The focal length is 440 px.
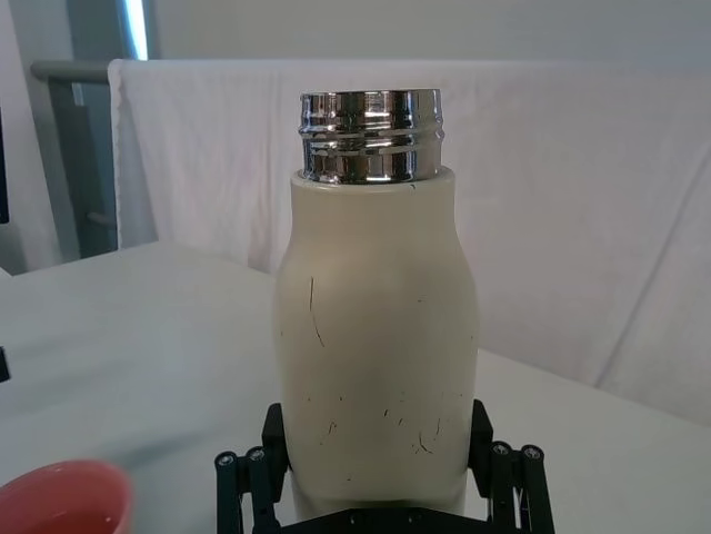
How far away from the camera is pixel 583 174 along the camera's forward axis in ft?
1.442

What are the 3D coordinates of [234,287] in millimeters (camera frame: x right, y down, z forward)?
(-178, 19, 625)

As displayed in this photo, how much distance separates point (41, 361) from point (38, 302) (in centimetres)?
15.6

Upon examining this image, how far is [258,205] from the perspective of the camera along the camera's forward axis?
28.27 inches

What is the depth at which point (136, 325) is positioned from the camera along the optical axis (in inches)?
20.00

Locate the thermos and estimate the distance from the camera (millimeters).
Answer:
(377,367), 122 millimeters

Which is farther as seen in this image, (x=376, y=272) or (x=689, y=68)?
(x=689, y=68)

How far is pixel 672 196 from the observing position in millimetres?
402

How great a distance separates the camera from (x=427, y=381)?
0.127m

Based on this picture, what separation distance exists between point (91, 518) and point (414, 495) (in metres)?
0.174

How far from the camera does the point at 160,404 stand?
1.248ft

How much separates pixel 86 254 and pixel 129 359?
87.4 centimetres

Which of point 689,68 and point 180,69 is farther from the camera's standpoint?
point 180,69

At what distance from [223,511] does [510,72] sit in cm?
48.0

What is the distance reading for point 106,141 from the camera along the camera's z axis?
1058mm

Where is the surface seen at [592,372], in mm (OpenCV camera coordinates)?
(258, 109, 481)

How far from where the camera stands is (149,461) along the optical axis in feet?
1.053
